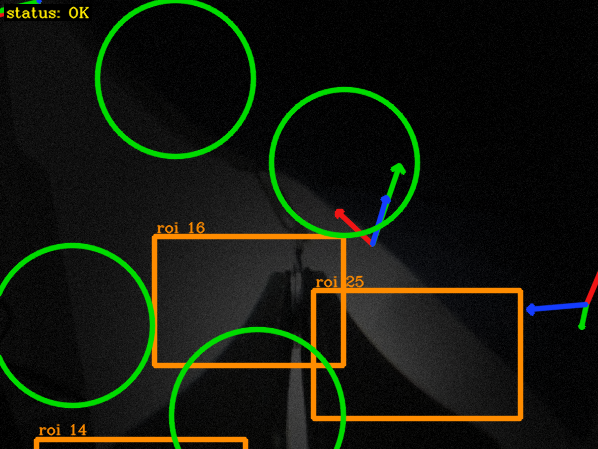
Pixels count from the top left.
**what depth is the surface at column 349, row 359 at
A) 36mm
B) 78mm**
B

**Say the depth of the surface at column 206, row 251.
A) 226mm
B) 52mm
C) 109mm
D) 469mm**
A

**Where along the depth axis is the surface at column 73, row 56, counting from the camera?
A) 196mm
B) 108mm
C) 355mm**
C

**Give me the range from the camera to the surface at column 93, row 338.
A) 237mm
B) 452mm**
A

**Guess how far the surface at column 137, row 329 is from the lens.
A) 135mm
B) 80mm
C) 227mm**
C

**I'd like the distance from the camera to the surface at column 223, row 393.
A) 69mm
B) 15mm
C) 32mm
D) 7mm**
A

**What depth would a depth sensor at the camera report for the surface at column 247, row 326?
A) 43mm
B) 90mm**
B

